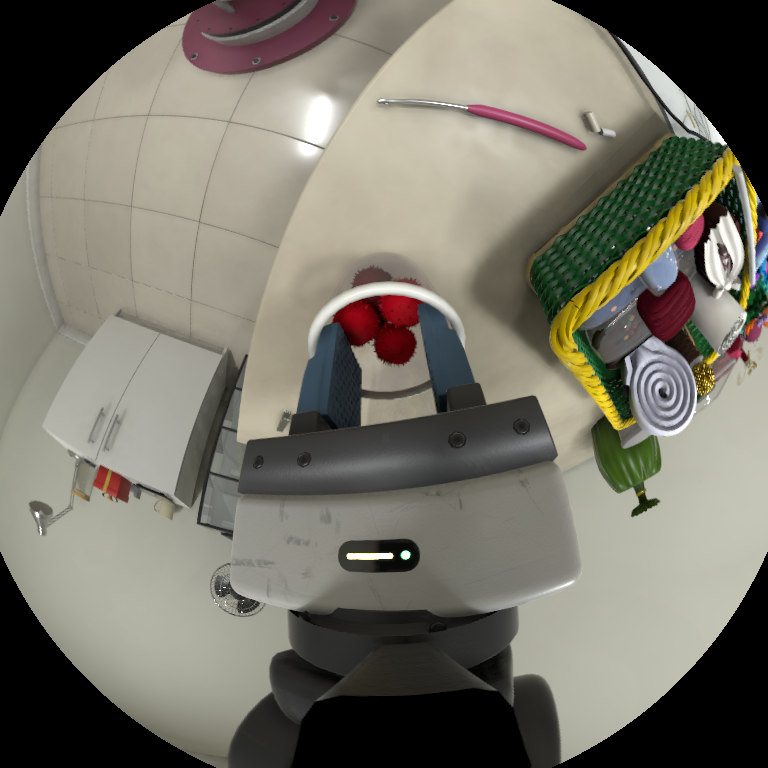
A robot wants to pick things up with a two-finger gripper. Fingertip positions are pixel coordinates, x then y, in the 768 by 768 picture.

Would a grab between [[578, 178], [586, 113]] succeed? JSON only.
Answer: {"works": false, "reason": "off_balance"}

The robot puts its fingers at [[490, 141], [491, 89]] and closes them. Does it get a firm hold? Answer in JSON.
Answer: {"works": true}

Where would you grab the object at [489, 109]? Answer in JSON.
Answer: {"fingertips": [[492, 137], [495, 94]]}

